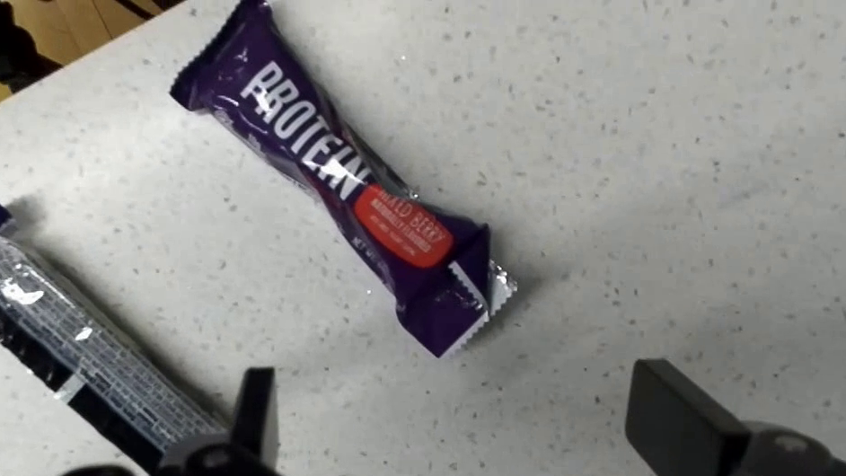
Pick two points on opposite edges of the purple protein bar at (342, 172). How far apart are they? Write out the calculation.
Real size ≈ 14.5 cm
Edge pixels: (211, 41), (490, 319)
Apparent size = √((490 − 211)² + (319 − 41)²) = 394 px
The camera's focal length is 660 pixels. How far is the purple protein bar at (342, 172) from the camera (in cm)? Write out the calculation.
Depth = focal length × real size / apparent size = 660 × 14.5 / 394 = 24.3 cm
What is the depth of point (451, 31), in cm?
25.0
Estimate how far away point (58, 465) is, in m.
0.289
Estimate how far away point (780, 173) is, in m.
0.250
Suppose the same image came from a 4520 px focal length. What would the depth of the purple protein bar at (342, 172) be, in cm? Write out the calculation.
Depth = focal length × real size / apparent size = 4520 × 14.5 / 394 = 166.3 cm
